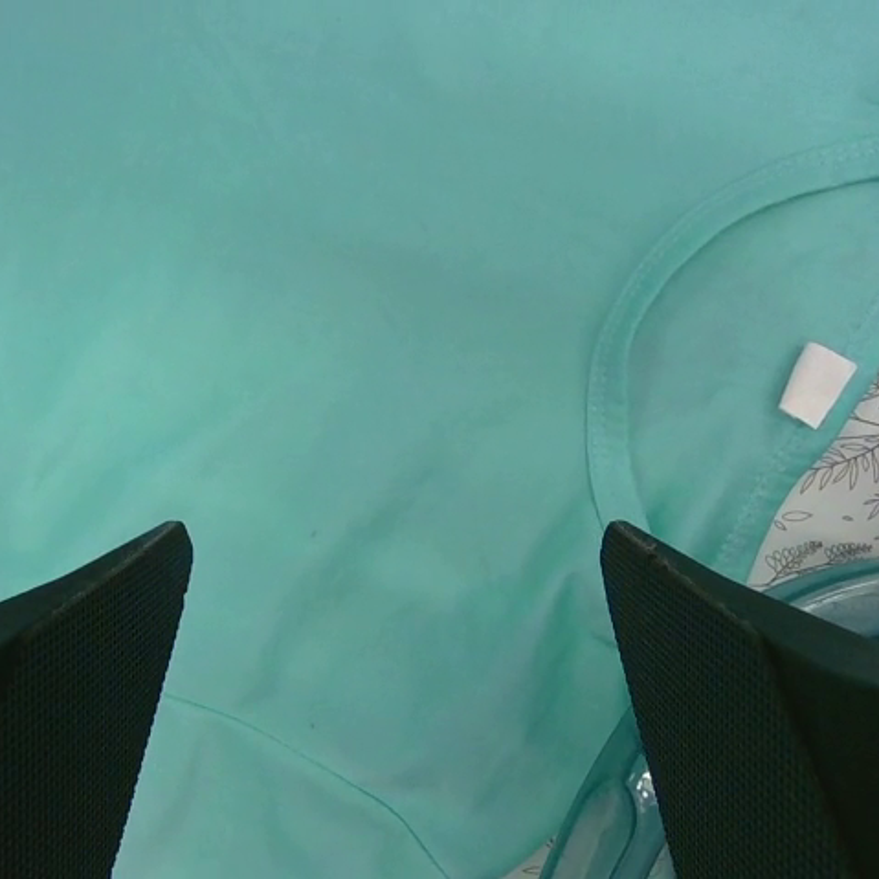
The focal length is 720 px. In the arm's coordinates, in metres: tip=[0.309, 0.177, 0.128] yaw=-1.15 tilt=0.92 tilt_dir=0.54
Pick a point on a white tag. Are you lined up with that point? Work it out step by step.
White tag: at (823, 373)
Spot straight below the gripper: (449, 511)
Gap right in the picture ≈ 0.127 m
Gap up in the picture ≈ 0.047 m
Picture right, in the arm's axes = (cos(yaw), sin(yaw)) = (cos(-1.15), sin(-1.15)) = (0.408, -0.913)
Picture up, in the arm's axes = (-sin(yaw), cos(yaw)) = (0.913, 0.408)
Move = gap right * picture right + gap up * picture up = 0.127 * (0.408, -0.913) + 0.047 * (0.913, 0.408) = (0.095, -0.097) m
Goal = tip + move = (0.309, 0.177) + (0.095, -0.097) = (0.404, 0.080) m
Distance to move = sqrt(0.095^2 + (-0.097)^2) = 0.136 m
Lined up (within 0.02 m)? 0.136 >= 0.02, so no
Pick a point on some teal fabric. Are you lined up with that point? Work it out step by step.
Teal fabric: at (272, 272)
Spot straight below the gripper: (449, 511)
Gap right in the picture ≈ -0.066 m
Gap up in the picture ≈ 0.090 m
Picture right, in the arm's axes = (cos(yaw), sin(yaw)) = (cos(-1.15), sin(-1.15)) = (0.408, -0.913)
Picture up, in the arm's axes = (-sin(yaw), cos(yaw)) = (0.913, 0.408)
Move = gap right * picture right + gap up * picture up = -0.066 * (0.408, -0.913) + 0.090 * (0.913, 0.408) = (0.055, 0.097) m
Goal = tip + move = (0.309, 0.177) + (0.055, 0.097) = (0.364, 0.274) m
Distance to move = sqrt(0.055^2 + 0.097^2) = 0.112 m
Lined up (within 0.02 m)? 0.112 >= 0.02, so no
